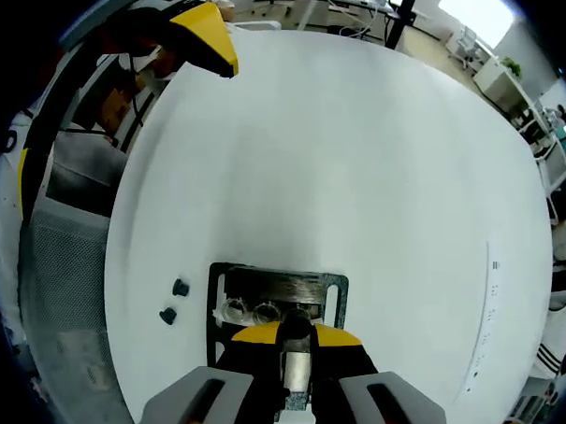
What is the direct line distance between the point at [285, 269] and the gripped stopper at [297, 325] in mm? A rough figure will do. Just the number.
77
Which one's nearer, the vials at [233, 311] or the point at [140, 282]?
vials at [233, 311]
does the camera sit more than 600 mm from the point at [382, 91]
Yes or no?
no
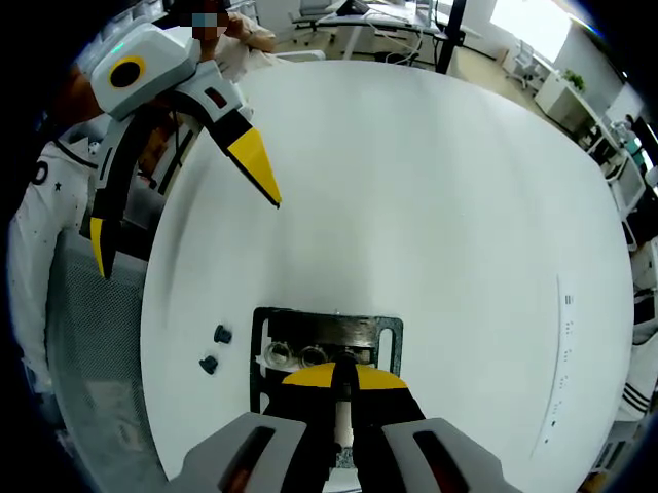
What is the direct line distance between the vise at [309, 321] and the stoppers at [223, 333] in mm? A rough figure will do. Just the number.
100
Which one's nearer, the vise at [309, 321] or the stoppers at [223, 333]?
vise
does the camera sit more than 400 mm from the point at [515, 346]
Yes or no?
no
